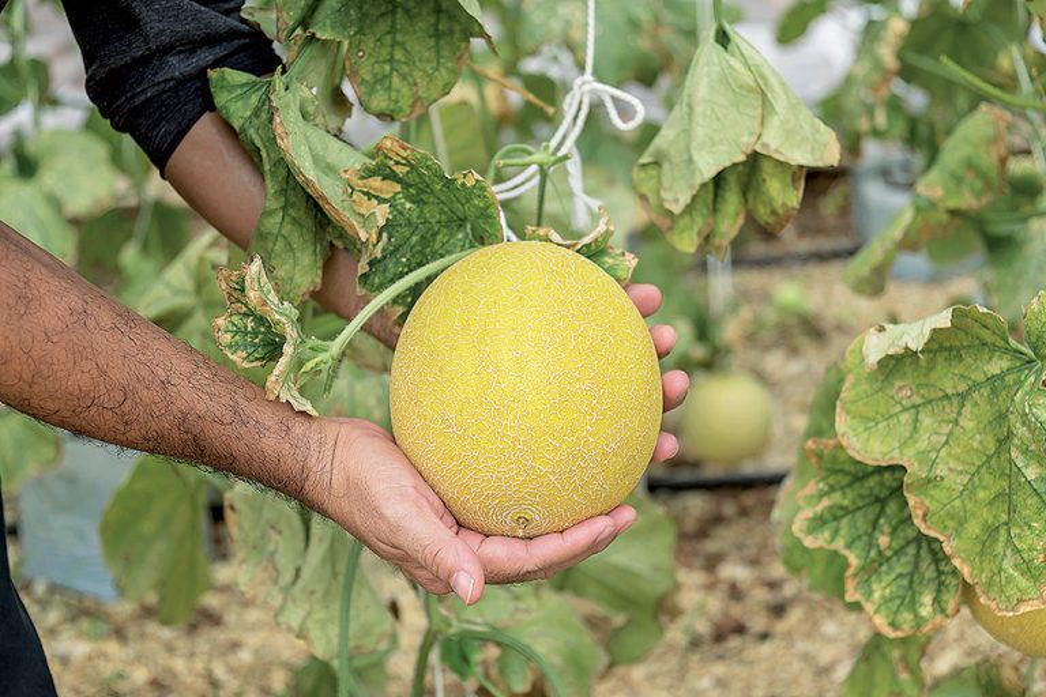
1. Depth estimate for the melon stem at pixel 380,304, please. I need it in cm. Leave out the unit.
111.6
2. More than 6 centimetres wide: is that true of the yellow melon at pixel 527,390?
yes
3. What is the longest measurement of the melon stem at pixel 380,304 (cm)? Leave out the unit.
11.0
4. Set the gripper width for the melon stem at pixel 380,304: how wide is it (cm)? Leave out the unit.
0.7
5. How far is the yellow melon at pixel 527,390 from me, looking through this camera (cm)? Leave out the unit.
108.3
